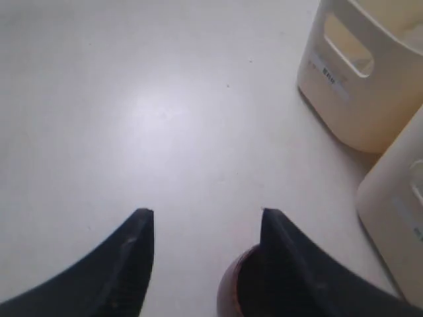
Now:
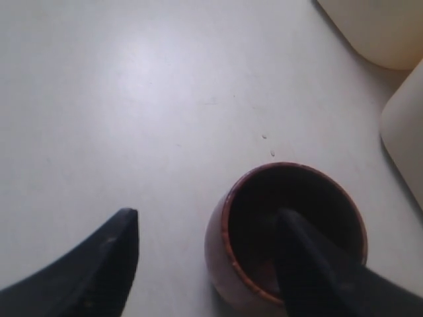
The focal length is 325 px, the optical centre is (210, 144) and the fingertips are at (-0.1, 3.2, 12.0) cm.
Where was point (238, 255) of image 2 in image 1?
[246, 314]
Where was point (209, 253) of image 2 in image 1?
[221, 309]
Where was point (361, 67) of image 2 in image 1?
[340, 151]
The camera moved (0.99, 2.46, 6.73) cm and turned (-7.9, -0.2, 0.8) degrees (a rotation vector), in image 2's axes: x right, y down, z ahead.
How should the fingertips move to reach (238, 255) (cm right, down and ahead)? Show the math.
In image 1: (246, 314)
Lens distortion: small
Without the rotation = (246, 314) rotated by (7.9, 0.2, -0.8) degrees = (247, 260)
Shift in x = 247 − 238 = 9 px, too small to triangulate
Depth by eye ≈ 19.9 cm
Right of the camera = (x − centre x) × depth / focal length = (238 − 210) × 19.9 / 325 = 1.7 cm
Down from the camera = (y − centre y) × depth / focal length = (255 − 144) × 19.9 / 325 = 6.8 cm
From the fingertips = (right, down, depth) − fingertips = (1.7, 6.8, 19.9) − (-0.1, 3.2, 12.0) = (1.8, 3.6, 7.9) cm
Between the fingers? no
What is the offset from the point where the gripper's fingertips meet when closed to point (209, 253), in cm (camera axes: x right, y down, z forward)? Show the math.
In image 1: (221, 309)
Lens distortion: small
Without the rotation = (221, 309) rotated by (7.9, 0.2, -0.8) degrees = (223, 256)
Shift in x = 223 − 209 = 14 px
Pixels from centre = 223 − 210 = 13 px
Depth = (focal length × move right − pixels from centre × move ahead) / shift = (325 × 0.99 − 13 × 6.73) / 14 = (321.75 − 87.49) / 14 = 234.26 / 14 = 16.7 cm
Right of the camera = (x − centre x) × depth / focal length = (209 − 210) × 16.7 / 325 = -0.1 cm
Down from the camera = (y − centre y) × depth / focal length = (253 − 144) × 16.7 / 325 = 5.6 cm
From the fingertips = (right, down, depth) − fingertips = (-0.1, 5.6, 16.7) − (-0.1, 3.2, 12.0) = (0.0, 2.4, 4.7) cm
Between the fingers? no
